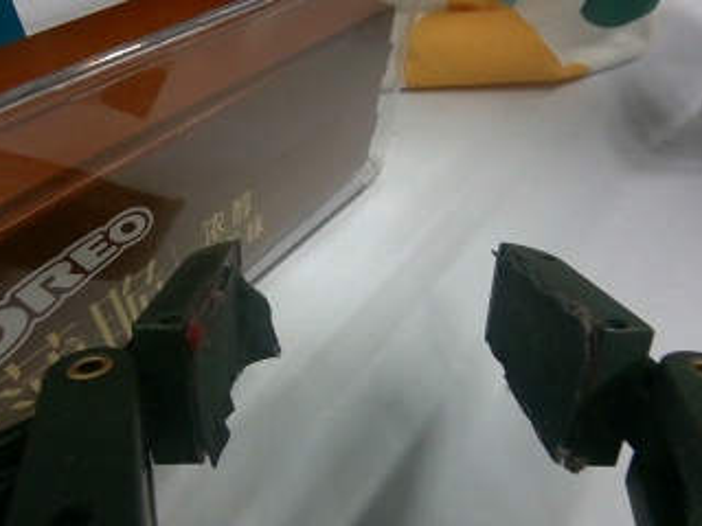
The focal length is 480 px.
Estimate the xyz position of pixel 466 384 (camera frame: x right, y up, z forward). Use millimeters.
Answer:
(30, -32, 128)

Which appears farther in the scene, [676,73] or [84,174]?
[676,73]

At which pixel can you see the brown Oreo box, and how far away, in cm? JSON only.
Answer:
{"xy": [112, 187], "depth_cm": 7.9}

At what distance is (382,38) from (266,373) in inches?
3.76

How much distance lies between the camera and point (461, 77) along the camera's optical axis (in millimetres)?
210

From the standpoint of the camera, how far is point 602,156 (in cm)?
20.1

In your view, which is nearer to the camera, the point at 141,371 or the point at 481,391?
the point at 141,371

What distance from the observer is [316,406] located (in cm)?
11.9

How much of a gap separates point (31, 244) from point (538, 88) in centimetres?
22.4

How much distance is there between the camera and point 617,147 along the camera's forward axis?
20.7cm

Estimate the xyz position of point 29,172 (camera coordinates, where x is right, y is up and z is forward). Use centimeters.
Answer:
(-4.7, 1.3, 6.6)

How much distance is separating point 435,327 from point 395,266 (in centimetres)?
2.4

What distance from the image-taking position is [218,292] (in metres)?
0.074

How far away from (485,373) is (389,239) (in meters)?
0.052

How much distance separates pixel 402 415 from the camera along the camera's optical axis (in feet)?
0.394

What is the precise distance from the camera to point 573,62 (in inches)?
8.84

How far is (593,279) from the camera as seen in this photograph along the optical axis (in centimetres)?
15.8

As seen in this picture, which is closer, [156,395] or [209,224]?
[156,395]
